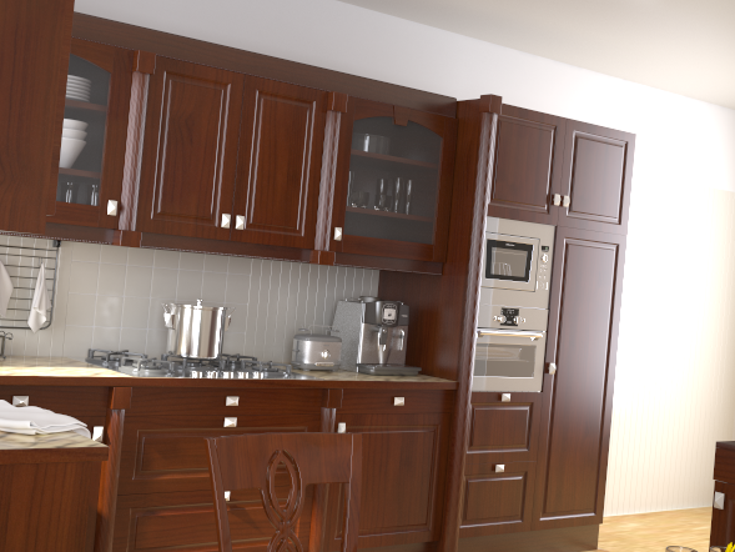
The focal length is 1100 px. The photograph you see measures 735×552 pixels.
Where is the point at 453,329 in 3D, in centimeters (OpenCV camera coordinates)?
(37, 23, 475)

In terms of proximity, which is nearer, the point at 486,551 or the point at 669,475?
the point at 486,551

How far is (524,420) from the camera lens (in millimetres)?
4998

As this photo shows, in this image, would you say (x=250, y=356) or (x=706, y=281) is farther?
(x=706, y=281)

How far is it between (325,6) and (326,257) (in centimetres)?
125

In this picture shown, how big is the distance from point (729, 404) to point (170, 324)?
13.6ft

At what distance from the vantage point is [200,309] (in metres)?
4.16

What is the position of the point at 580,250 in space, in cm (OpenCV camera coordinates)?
(100, -12, 517)

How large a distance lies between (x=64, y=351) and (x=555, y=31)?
2.67 metres

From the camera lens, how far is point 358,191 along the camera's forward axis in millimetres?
4499

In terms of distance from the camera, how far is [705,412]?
6814 mm

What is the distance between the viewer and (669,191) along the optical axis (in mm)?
6475

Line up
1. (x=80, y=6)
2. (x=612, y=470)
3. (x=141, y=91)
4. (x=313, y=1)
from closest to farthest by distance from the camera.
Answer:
1. (x=141, y=91)
2. (x=80, y=6)
3. (x=313, y=1)
4. (x=612, y=470)

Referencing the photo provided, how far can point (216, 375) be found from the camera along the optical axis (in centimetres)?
401

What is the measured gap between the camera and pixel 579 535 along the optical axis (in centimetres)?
530

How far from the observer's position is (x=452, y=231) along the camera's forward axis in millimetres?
4794

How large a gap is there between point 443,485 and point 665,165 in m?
2.71

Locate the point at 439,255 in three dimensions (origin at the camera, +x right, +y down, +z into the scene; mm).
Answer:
(313, -90, 4782)

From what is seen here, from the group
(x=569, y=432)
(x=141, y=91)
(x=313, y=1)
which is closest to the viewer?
(x=141, y=91)

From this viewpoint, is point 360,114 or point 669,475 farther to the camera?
point 669,475

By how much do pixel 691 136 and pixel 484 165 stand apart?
2426mm

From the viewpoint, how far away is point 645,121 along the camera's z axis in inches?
249

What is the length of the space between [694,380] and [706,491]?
720mm
